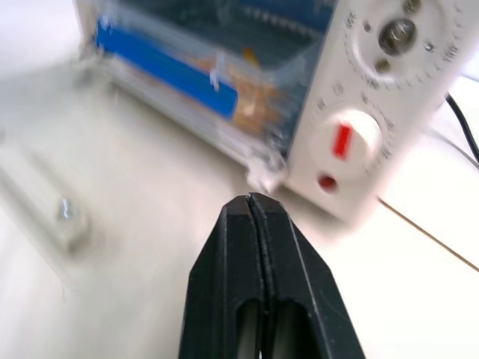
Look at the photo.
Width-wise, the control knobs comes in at 1.6 in.
